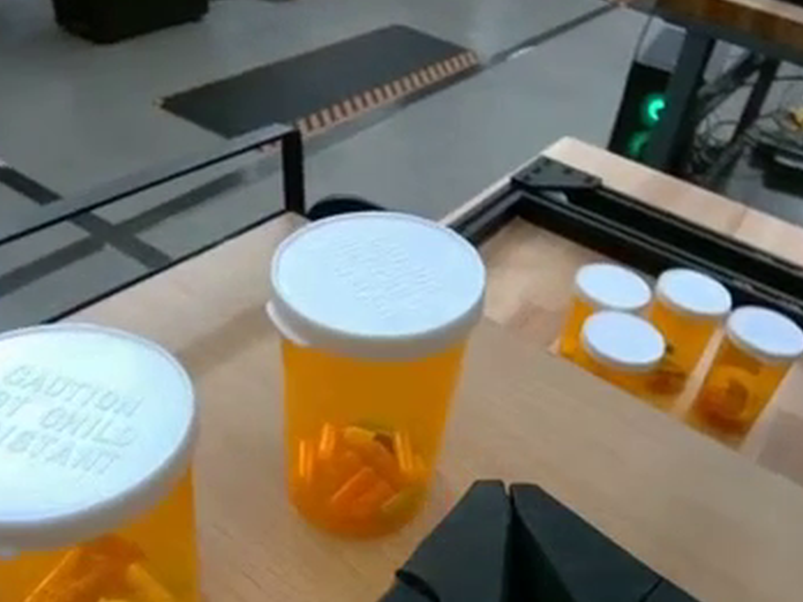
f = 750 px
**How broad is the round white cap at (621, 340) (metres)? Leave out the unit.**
0.039

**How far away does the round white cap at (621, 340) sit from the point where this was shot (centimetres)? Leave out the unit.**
37.4

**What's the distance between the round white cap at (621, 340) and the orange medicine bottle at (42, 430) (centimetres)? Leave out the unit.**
30.7

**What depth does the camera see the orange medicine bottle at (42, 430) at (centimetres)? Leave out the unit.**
10.5

